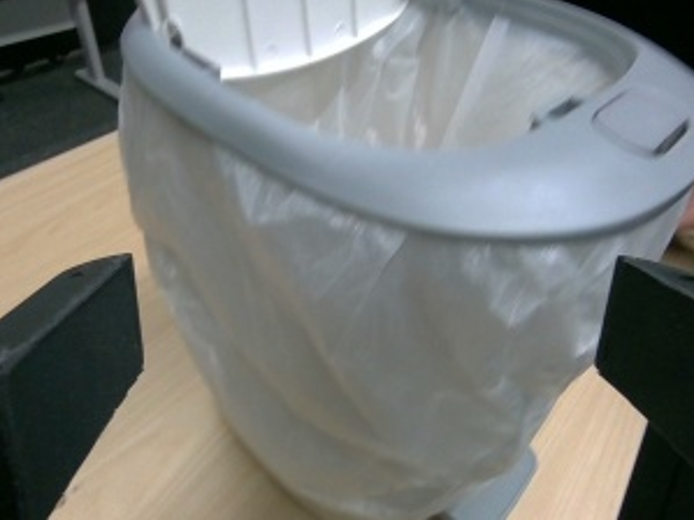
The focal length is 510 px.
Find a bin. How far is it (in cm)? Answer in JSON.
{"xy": [395, 196], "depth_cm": 12.3}
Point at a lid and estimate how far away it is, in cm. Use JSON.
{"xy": [261, 17], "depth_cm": 21.8}
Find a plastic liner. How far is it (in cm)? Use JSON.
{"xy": [391, 340], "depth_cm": 13.2}
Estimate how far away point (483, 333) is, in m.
0.125
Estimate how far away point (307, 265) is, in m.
0.131
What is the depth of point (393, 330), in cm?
13.1
